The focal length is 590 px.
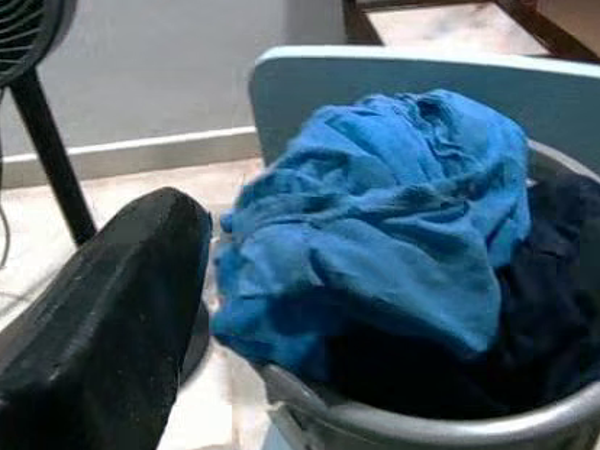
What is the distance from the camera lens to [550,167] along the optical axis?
50.5cm

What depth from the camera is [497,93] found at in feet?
1.753

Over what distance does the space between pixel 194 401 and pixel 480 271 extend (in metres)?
0.800

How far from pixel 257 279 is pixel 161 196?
0.222 m

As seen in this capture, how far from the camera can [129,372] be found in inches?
2.90

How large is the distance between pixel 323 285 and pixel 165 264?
0.231m

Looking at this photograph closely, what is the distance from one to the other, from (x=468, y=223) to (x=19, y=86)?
26.36 inches

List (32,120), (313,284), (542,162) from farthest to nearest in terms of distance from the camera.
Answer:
(32,120), (542,162), (313,284)

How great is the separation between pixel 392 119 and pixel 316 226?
127 mm

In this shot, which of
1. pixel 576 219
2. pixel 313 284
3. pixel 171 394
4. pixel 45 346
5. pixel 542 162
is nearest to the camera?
pixel 45 346

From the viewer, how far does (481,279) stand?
33.7cm

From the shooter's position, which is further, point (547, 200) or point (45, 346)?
point (547, 200)

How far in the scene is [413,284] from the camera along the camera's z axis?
32.7 cm

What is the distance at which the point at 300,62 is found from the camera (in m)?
0.567

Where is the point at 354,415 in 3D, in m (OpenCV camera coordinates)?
(0.031, 0.108, 0.330)

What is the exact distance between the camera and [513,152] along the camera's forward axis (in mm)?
447

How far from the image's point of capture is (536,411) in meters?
0.319

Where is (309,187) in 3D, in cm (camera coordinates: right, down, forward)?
(0.6, -2.2, 34.4)

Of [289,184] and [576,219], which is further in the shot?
[576,219]

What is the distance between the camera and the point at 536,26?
3.526 ft

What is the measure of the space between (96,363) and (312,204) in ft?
0.891

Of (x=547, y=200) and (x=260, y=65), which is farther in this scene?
(x=260, y=65)

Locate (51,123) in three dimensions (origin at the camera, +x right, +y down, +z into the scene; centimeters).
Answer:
(-34.2, -14.1, 83.6)
